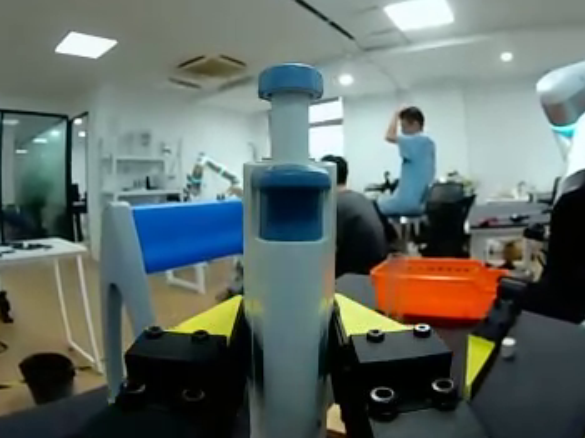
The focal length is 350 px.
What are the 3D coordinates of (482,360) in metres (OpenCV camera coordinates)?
(0.124, 0.098, 0.198)

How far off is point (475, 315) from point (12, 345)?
8.501 ft

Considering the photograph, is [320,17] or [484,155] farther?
[484,155]

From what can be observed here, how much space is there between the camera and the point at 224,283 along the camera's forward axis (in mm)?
3595

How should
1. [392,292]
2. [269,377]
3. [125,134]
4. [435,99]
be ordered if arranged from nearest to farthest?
1. [269,377]
2. [392,292]
3. [125,134]
4. [435,99]

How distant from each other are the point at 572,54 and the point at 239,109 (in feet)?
18.46

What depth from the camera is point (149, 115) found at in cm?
480.9

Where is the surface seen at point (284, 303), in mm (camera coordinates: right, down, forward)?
(-2, 20, 80)

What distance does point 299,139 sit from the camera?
0.09m

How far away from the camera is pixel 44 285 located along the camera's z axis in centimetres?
308.4

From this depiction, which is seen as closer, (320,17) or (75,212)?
(320,17)

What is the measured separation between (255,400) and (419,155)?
2676 mm

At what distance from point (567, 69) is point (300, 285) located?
0.71 meters

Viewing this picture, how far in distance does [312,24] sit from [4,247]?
10.762 ft

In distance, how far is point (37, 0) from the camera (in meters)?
1.96

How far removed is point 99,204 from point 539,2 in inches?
229.55

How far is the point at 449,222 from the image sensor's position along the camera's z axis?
1.81m

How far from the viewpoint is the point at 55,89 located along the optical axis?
4234mm

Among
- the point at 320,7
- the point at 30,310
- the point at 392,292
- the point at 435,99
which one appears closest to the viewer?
the point at 392,292

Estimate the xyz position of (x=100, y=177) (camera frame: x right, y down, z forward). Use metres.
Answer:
(-2.636, -0.501, 4.352)

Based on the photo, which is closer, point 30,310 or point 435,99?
point 30,310

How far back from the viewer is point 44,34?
8.396 feet

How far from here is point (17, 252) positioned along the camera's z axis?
133.8 centimetres
